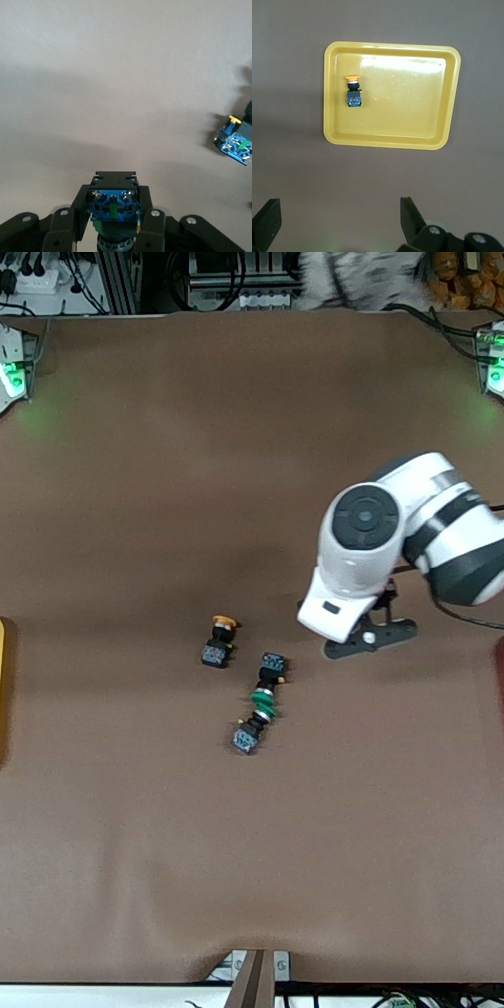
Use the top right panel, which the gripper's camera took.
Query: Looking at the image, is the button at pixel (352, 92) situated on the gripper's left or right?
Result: right
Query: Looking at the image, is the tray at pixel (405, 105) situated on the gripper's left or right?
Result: right
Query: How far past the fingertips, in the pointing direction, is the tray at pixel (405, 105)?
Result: 39.3 cm
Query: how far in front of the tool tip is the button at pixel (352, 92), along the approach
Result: 36.9 cm
